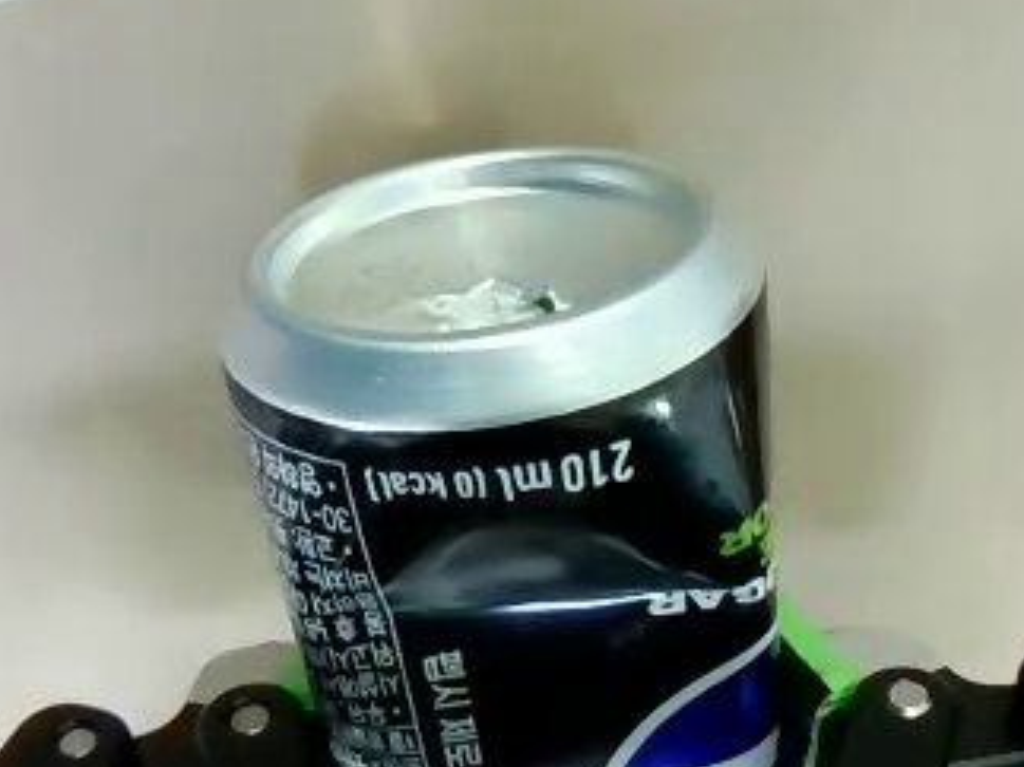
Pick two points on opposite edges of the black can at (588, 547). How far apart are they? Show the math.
Actual span ≈ 4.3 cm
Edge pixels: (281, 560), (769, 540)
Span in the image = √((769 − 281)² + (560 − 540)²) = 488 px
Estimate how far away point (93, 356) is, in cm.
11.9
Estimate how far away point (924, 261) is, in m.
0.13
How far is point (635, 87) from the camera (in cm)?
11.4
